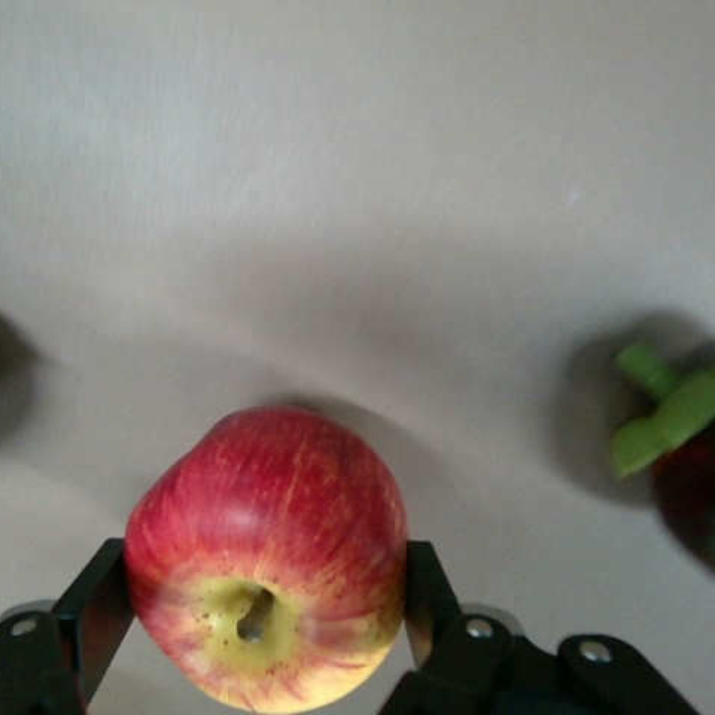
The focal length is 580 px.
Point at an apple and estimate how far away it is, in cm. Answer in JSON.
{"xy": [264, 547], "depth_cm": 12.3}
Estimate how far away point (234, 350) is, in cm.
18.8
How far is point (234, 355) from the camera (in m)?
0.188
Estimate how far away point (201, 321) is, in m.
0.187
